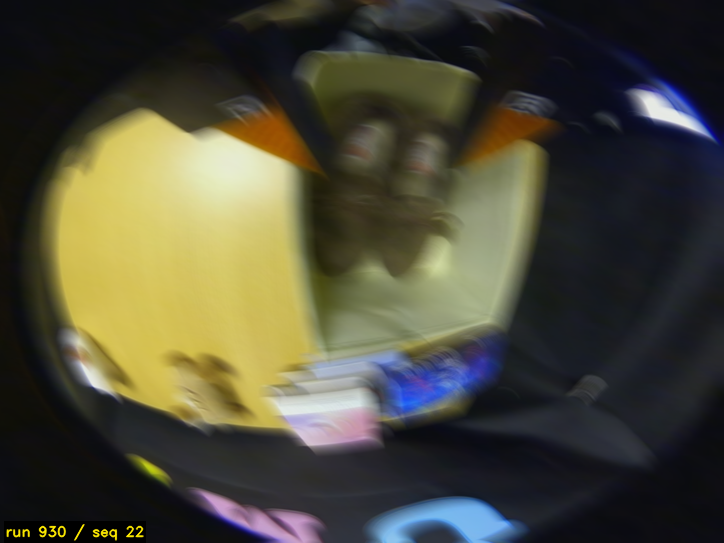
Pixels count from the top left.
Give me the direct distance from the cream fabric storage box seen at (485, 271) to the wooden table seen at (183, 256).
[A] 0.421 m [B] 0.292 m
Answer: [A]
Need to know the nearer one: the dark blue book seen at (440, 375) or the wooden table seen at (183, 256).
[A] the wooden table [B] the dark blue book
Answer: [A]
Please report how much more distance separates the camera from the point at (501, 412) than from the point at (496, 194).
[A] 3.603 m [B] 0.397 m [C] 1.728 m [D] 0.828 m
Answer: [B]
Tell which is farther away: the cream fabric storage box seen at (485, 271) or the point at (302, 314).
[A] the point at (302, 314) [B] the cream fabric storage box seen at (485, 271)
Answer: [A]
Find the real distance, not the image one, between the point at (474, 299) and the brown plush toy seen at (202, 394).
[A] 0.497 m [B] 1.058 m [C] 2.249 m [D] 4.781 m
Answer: [A]
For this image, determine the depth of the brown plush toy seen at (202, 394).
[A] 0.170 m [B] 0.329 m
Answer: [B]
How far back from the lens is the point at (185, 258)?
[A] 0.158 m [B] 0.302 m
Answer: [B]
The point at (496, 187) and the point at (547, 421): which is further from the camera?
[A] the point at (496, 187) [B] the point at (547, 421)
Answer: [B]
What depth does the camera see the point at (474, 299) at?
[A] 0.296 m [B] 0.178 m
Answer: [A]
